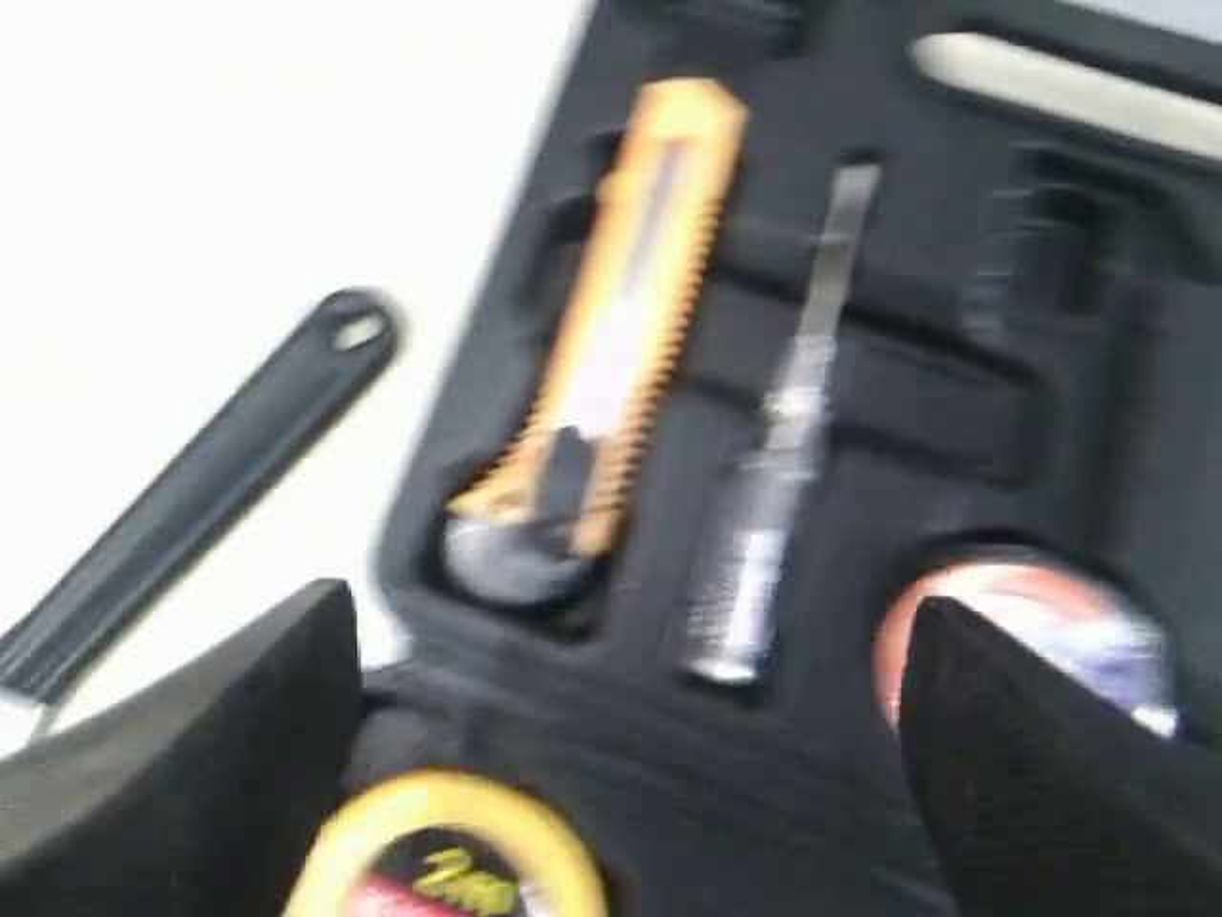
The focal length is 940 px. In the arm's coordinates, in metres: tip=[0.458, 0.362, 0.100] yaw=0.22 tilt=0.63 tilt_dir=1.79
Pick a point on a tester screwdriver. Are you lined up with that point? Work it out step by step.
Tester screwdriver: at (774, 459)
Spot straight below the gripper: (607, 682)
Error right in the picture ≈ 0.039 m
Error up in the picture ≈ 0.050 m
Picture right, in the arm's axes = (cos(yaw), sin(yaw)) = (cos(0.22), sin(0.22)) = (0.976, 0.218)
Picture up, in the arm's axes = (-sin(yaw), cos(yaw)) = (-0.218, 0.976)
Move = error right × picture right + error up × picture up = 0.039 × (0.976, 0.218) + 0.050 × (-0.218, 0.976) = (0.027, 0.057) m
Goal = tip + move = (0.458, 0.362) + (0.027, 0.057) = (0.485, 0.419) m
Length of the move = √(0.027² + 0.057²) = 0.063 m
Lined up (within 0.02 m)? 0.063 ≥ 0.02, so no
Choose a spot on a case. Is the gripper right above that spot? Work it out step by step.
Case: at (1070, 344)
Spot straight below the gripper: (607, 682)
Error right in the picture ≈ 0.116 m
Error up in the picture ≈ 0.083 m
Picture right, in the arm's axes = (cos(yaw), sin(yaw)) = (cos(0.22), sin(0.22)) = (0.976, 0.218)
Picture up, in the arm's axes = (-sin(yaw), cos(yaw)) = (-0.218, 0.976)
Move = error right × picture right + error up × picture up = 0.116 × (0.976, 0.218) + 0.083 × (-0.218, 0.976) = (0.095, 0.106) m
Goal = tip + move = (0.458, 0.362) + (0.095, 0.106) = (0.553, 0.468) m
Length of the move = √(0.095² + 0.106²) = 0.142 m
Lined up (within 0.02 m)? 0.142 ≥ 0.02, so no
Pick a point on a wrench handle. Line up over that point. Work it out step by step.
Wrench handle: at (210, 488)
Spot straight below the gripper: (607, 682)
Error right in the picture ≈ -0.097 m
Error up in the picture ≈ 0.045 m
Picture right, in the arm's axes = (cos(yaw), sin(yaw)) = (cos(0.22), sin(0.22)) = (0.976, 0.218)
Picture up, in the arm's axes = (-sin(yaw), cos(yaw)) = (-0.218, 0.976)
Move = error right × picture right + error up × picture up = -0.097 × (0.976, 0.218) + 0.045 × (-0.218, 0.976) = (-0.104, 0.023) m
Goal = tip + move = (0.458, 0.362) + (-0.104, 0.023) = (0.354, 0.385) m
Length of the move = √((-0.104)² + 0.023²) = 0.107 m
Lined up before moving (within 0.02 m)? 0.107 ≥ 0.02, so no
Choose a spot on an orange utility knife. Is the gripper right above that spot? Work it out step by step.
Orange utility knife: at (611, 325)
Spot straight below the gripper: (607, 682)
Error right in the picture ≈ 0.001 m
Error up in the picture ≈ 0.085 m
Picture right, in the arm's axes = (cos(yaw), sin(yaw)) = (cos(0.22), sin(0.22)) = (0.976, 0.218)
Picture up, in the arm's axes = (-sin(yaw), cos(yaw)) = (-0.218, 0.976)
Move = error right × picture right + error up × picture up = 0.001 × (0.976, 0.218) + 0.085 × (-0.218, 0.976) = (-0.018, 0.083) m
Goal = tip + move = (0.458, 0.362) + (-0.018, 0.083) = (0.440, 0.445) m
Length of the move = √((-0.018)² + 0.083²) = 0.085 m
Lined up (within 0.02 m)? 0.085 ≥ 0.02, so no
